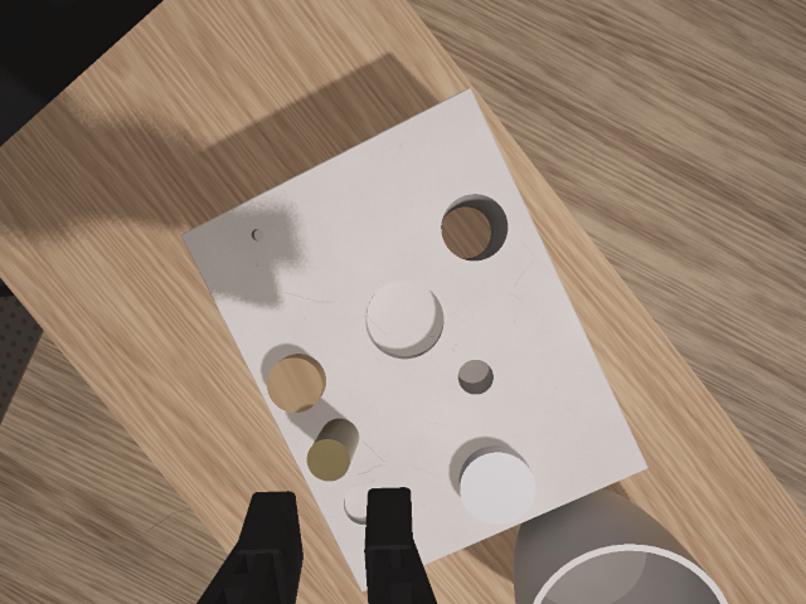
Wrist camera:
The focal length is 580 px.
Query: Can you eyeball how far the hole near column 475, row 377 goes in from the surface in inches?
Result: About 0.7 in.
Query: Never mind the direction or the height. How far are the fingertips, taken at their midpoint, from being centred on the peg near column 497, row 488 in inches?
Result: About 2.0 in.
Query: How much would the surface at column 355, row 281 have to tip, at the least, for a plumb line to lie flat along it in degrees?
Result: About 90°.
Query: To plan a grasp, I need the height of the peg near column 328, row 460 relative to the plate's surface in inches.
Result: About 0.9 in.
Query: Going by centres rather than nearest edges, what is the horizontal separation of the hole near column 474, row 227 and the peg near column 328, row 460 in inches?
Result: About 3.6 in.
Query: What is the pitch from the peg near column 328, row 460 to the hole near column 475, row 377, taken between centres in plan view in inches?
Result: About 2.1 in.
